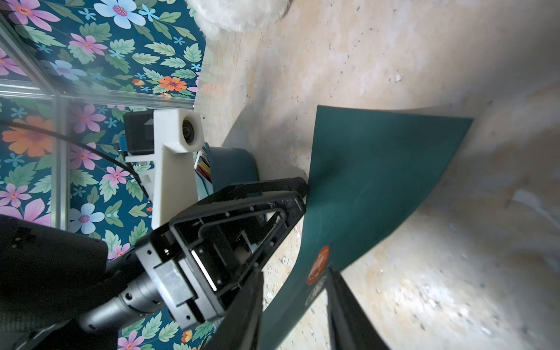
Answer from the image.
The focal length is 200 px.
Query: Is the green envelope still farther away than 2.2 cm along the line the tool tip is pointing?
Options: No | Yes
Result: Yes
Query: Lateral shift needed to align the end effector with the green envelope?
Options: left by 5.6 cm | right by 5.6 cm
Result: right by 5.6 cm
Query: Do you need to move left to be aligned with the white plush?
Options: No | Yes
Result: Yes
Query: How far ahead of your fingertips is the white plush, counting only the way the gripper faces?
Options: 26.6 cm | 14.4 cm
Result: 14.4 cm
